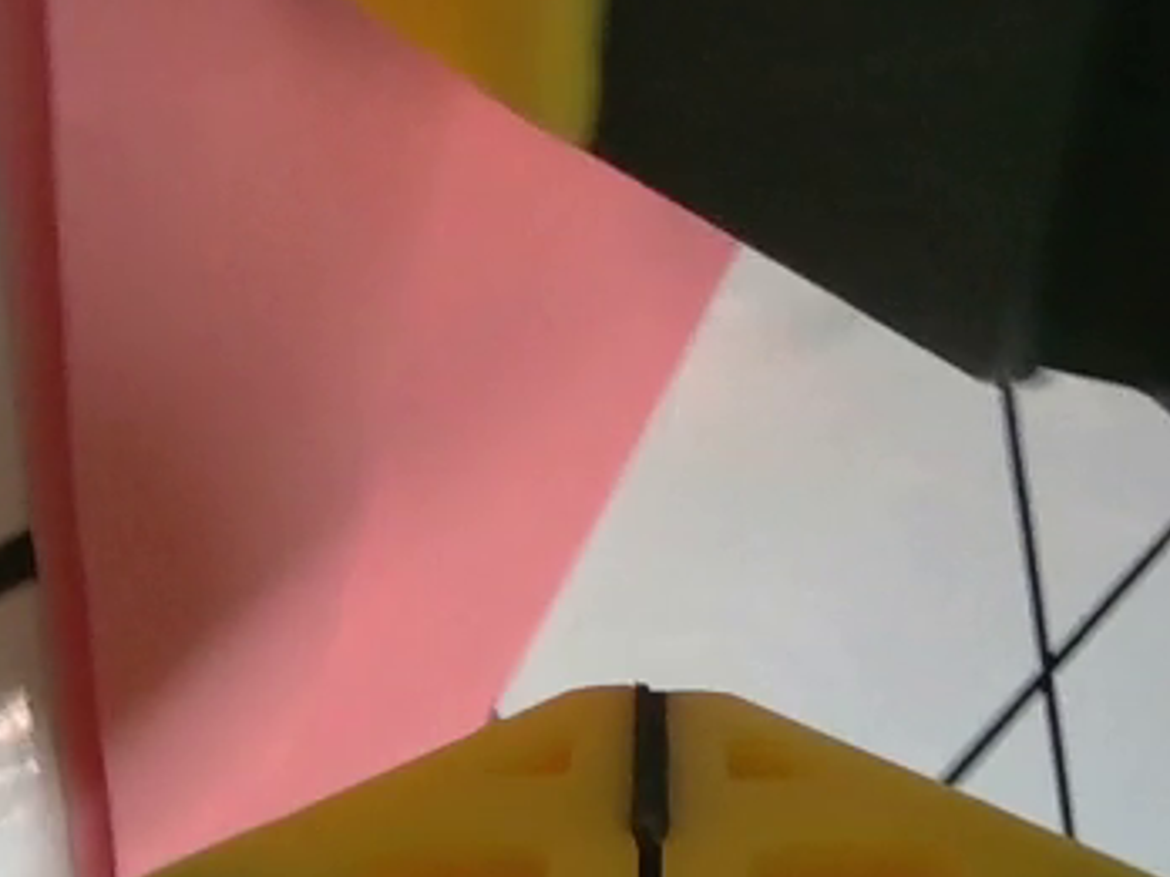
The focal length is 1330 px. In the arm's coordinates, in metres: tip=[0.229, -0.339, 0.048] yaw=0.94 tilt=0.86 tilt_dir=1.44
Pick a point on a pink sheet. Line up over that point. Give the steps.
Pink sheet: at (358, 330)
Going straight down, the gripper lands at: (343, 617)
Offset right in the image ~ 0.002 m
Offset up in the image ~ 0.026 m
Image right, in the arm's axes = (cos(yaw), sin(yaw)) = (cos(0.94), sin(0.94)) = (0.590, 0.808)
Image up, in the arm's axes = (-sin(yaw), cos(yaw)) = (-0.808, 0.590)
Move = offset right * image right + offset up * image up = 0.002 * (0.590, 0.808) + 0.026 * (-0.808, 0.590) = (-0.020, 0.017) m
New position = tip + move = (0.229, -0.339) + (-0.020, 0.017) = (0.209, -0.322) m
Length of the move = sqrt((-0.020)**2 + 0.017**2) = 0.026 m
Lined up before the move (within 0.02 m)? 0.026 >= 0.02, so no
